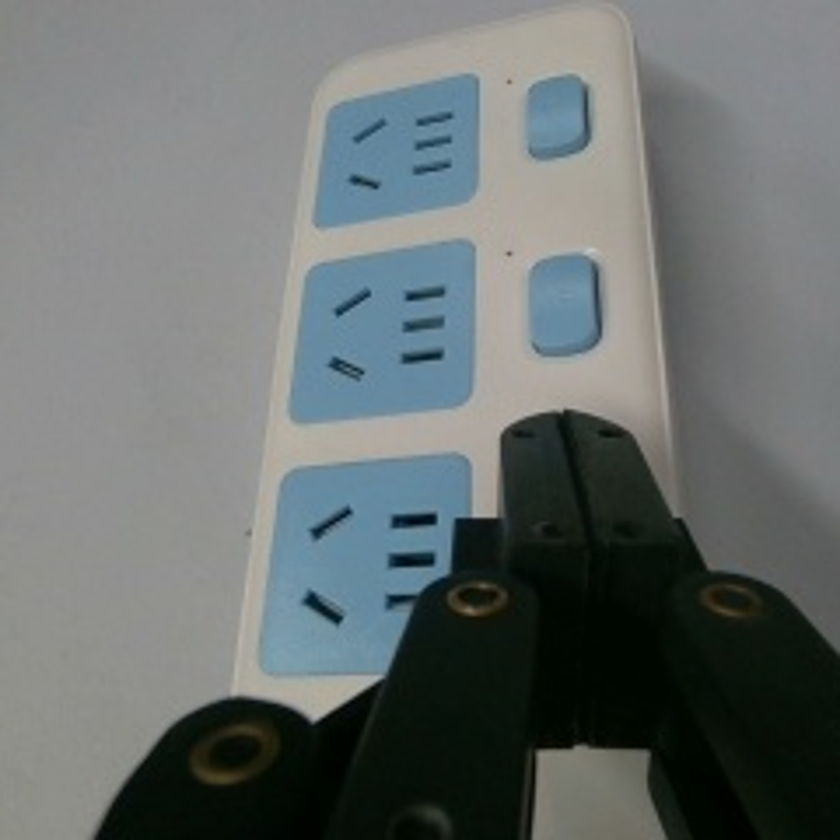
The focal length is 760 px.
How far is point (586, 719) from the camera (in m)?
0.077
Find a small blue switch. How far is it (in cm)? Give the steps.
Location: (561, 274)
Edges: (530, 306), (596, 306)
Size in the image = 596 - 530 = 66 px
Real size ≈ 1.1 cm
Distance = focal length × real size / size in the image = 760 × 1.1 / 66 = 12.7 cm
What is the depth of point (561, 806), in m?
0.083
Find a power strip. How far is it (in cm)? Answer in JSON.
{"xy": [470, 306], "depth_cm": 13.3}
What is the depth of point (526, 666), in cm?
6.2
